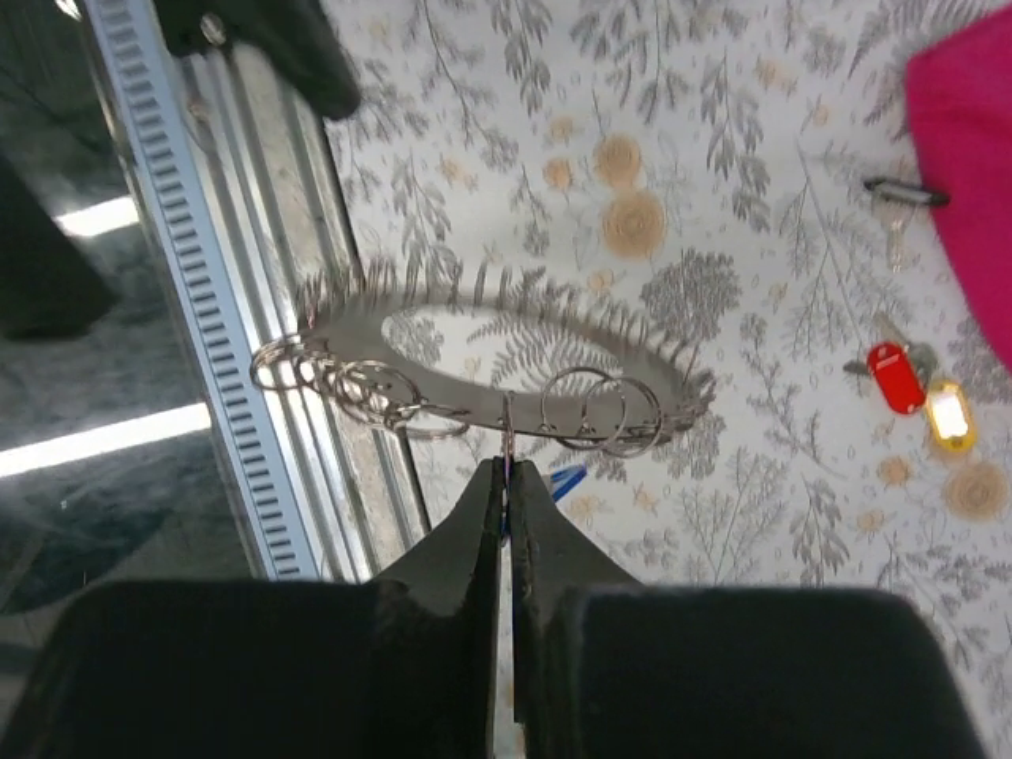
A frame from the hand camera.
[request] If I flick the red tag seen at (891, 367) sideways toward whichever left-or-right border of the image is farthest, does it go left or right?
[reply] Left
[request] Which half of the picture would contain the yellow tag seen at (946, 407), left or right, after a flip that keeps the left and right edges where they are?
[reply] Right
